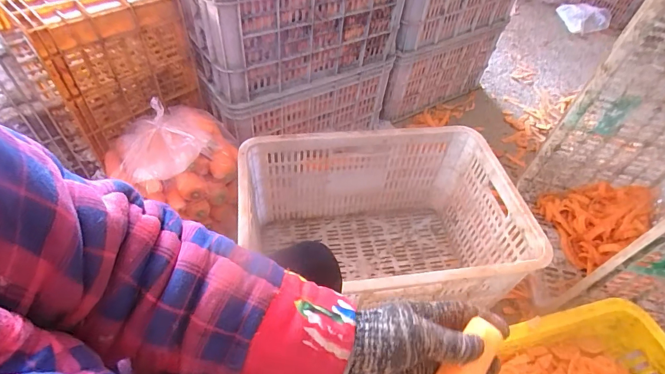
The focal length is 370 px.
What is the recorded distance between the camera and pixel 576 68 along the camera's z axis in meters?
1.68

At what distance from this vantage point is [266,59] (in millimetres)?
804

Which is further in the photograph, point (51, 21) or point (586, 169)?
point (586, 169)

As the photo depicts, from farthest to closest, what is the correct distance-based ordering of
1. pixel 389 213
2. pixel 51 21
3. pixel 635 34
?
pixel 389 213, pixel 635 34, pixel 51 21

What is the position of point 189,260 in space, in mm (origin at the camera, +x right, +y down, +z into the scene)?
(-108, 55, 277)

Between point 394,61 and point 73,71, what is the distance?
2.550 feet

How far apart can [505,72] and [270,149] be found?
1248 mm

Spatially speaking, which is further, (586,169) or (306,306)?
(586,169)

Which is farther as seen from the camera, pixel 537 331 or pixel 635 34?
pixel 635 34

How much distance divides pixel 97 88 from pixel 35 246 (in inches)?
23.83

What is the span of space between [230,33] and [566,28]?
1.91 m

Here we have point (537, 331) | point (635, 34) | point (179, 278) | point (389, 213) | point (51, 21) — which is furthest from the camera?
point (389, 213)

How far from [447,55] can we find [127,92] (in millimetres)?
933

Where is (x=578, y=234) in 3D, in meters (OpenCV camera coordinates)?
(0.641, 0.124, 0.960)

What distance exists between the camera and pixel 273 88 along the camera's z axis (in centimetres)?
87.1

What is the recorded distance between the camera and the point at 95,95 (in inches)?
27.51

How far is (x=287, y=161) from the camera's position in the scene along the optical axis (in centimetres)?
81.8

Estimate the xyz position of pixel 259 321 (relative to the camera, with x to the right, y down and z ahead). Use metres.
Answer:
(-0.055, 0.100, 0.274)

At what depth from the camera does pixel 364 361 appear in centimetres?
27.8

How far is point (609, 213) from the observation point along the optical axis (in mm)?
945

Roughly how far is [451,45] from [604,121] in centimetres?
48.7

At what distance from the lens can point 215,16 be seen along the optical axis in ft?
2.26

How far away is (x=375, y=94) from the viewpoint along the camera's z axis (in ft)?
3.65
